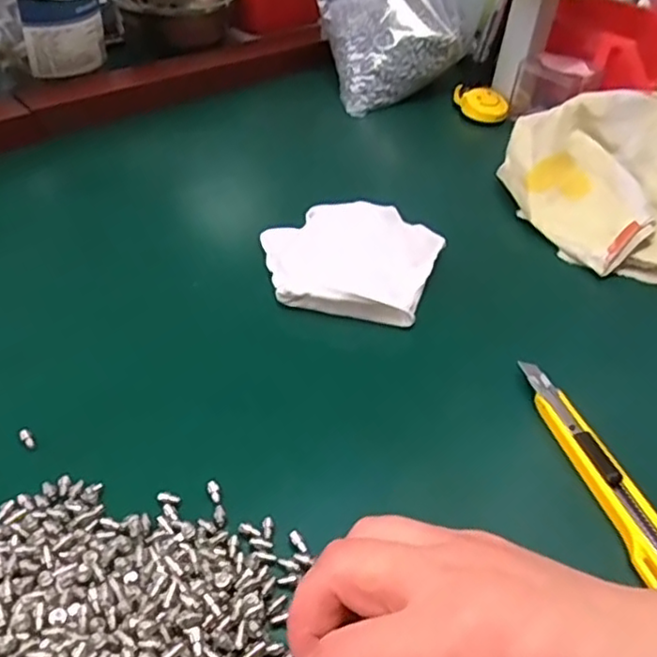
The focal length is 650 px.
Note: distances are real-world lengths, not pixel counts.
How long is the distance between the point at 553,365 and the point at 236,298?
26.3cm

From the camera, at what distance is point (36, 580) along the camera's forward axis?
257mm

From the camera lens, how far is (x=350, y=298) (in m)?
0.383

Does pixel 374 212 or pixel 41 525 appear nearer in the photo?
pixel 41 525

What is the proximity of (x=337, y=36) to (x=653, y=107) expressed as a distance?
0.996ft

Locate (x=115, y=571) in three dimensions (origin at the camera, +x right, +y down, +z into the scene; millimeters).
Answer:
(-83, 95, 257)

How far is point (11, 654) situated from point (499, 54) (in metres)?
0.613

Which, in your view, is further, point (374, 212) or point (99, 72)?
point (99, 72)

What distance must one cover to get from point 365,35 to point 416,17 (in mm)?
49

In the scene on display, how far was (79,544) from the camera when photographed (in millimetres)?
268

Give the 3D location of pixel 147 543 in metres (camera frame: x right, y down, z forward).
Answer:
(-0.076, 0.090, 0.274)

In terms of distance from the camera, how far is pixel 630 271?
45.5 cm

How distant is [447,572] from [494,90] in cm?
53.6

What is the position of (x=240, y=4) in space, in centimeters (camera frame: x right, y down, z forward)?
(-8.9, -33.1, 66.7)

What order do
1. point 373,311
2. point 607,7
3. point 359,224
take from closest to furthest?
point 373,311
point 359,224
point 607,7

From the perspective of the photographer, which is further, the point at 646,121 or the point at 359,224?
the point at 646,121

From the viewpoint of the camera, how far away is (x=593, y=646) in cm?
19.7

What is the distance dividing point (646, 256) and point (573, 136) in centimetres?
11.9

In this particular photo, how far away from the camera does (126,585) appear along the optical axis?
0.252 metres

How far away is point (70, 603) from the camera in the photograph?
0.248 meters

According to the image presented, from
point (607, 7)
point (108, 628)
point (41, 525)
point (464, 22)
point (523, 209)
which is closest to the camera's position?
point (108, 628)

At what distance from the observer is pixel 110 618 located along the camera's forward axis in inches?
9.55

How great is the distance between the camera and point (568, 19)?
0.653 meters
